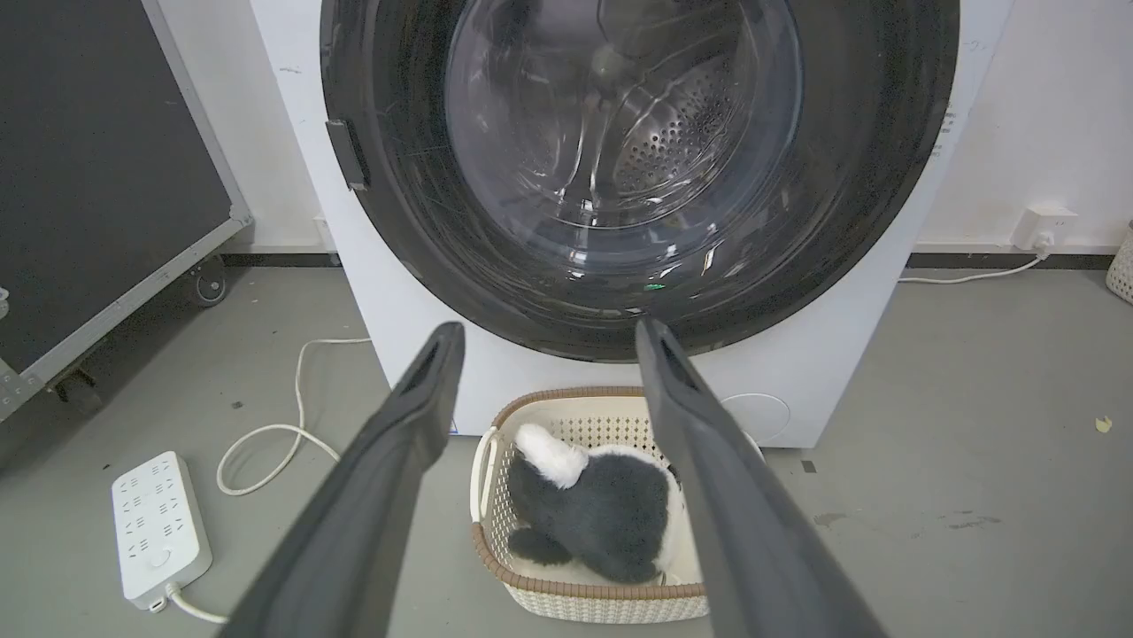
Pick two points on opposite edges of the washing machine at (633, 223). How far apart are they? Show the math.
Real size ~ 59.1 cm
Edge pixels: (328, 223), (921, 223)
Size in pixels = 921 - 328 = 593 px
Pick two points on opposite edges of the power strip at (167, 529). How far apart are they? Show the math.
Real size ~ 11.1 cm
Edge pixels: (117, 544), (201, 520)
Size in pixels = sqrt((201 - 117)**2 + (544 - 520)**2) = 87 px
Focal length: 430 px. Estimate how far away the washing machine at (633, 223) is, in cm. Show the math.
Distance = focal length * real size / size in pixels = 430 * 59.1 / 593 = 42.9 cm
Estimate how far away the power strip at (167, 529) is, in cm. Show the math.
Distance = focal length * real size / size in pixels = 430 * 11.1 / 87 = 54.9 cm
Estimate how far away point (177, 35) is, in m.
0.848
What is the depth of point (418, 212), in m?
0.411
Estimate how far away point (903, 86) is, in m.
0.300
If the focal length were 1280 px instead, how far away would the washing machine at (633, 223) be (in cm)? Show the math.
Distance = focal length * real size / size in pixels = 1280 * 59.1 / 593 = 127.6 cm
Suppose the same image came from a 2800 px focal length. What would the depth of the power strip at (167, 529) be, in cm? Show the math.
Distance = focal length * real size / size in pixels = 2800 * 11.1 / 87 = 357.2 cm
